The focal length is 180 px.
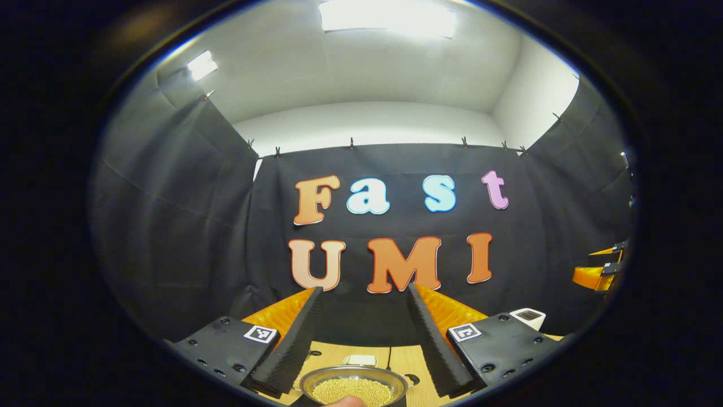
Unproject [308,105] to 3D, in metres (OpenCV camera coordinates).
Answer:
(-0.661, -1.392, 1.833)

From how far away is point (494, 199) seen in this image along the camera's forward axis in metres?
0.698

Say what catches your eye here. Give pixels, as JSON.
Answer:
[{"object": "sandwich", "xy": [362, 359]}, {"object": "white box-shaped appliance", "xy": [528, 317]}, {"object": "steel pot", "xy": [352, 380]}]

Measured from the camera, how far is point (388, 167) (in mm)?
853

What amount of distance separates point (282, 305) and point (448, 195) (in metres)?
0.814

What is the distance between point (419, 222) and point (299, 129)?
163.8 cm

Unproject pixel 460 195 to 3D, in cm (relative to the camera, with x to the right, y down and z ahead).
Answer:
(46.5, -4.8, 75.2)

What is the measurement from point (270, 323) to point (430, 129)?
1.874 meters

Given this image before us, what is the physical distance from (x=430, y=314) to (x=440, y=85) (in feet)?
7.399

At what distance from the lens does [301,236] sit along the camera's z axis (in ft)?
2.678

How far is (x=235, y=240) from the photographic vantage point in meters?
0.784

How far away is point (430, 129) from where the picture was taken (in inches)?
60.01

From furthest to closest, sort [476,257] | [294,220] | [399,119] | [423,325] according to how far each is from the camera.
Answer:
1. [399,119]
2. [294,220]
3. [476,257]
4. [423,325]

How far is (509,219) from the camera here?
0.670 meters

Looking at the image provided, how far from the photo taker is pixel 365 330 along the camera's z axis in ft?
2.070

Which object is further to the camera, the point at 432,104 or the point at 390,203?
the point at 432,104

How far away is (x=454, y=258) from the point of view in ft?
2.238

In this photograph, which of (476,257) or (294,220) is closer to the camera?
(476,257)
